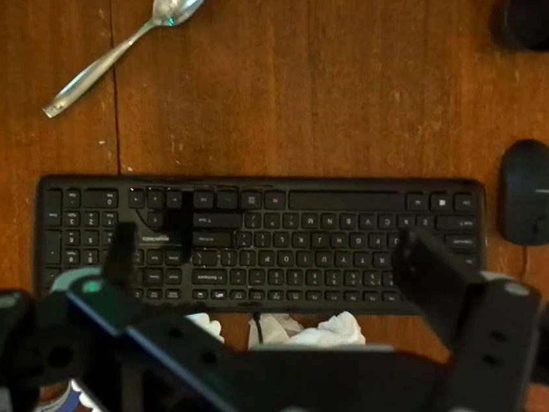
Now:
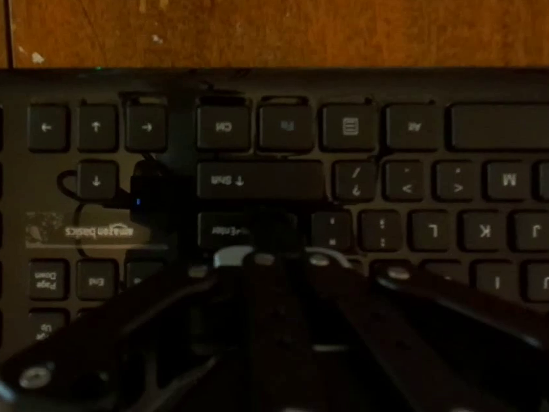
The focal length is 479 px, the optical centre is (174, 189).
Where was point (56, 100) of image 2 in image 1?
[139, 188]
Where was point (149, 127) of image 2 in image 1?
[175, 199]
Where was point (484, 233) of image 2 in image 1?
[300, 240]
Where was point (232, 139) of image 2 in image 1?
[206, 204]
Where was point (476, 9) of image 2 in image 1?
[304, 152]
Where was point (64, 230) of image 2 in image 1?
[142, 238]
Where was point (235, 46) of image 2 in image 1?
[209, 165]
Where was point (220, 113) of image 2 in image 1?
[202, 194]
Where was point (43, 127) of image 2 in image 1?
[135, 199]
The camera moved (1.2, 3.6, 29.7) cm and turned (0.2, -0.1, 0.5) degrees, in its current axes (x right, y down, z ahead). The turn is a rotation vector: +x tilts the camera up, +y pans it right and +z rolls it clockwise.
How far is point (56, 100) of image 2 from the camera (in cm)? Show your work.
Match in image 1: (139, 188)
Lens distortion: small
Corrected for the turn = (139, 188) rotated by (-0.2, 0.1, -0.5) degrees = (140, 190)
Shift in y = 190 - 100 = 90 px
Pixels from centre = 190 - 189 = 1 px
Depth = (focal length * move down - pixels from centre * move ahead) / shift = (479 * 3.6 - 1 * 29.7) / 90 = (1724.4 - 29.7) / 90 = 1694.7 / 90 = 18.8 cm
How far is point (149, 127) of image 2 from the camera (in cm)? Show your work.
Match in image 1: (175, 199)
Lens distortion: small
Corrected for the turn = (175, 199) rotated by (-0.2, 0.1, -0.5) degrees = (176, 201)
Shift in y = 201 - 127 = 74 px
Pixels from centre = 201 - 189 = 12 px
Depth = (focal length * move down - pixels from centre * move ahead) / shift = (479 * 3.6 - 12 * 29.7) / 74 = (1724.4 - 356.4) / 74 = 1368 / 74 = 18.5 cm
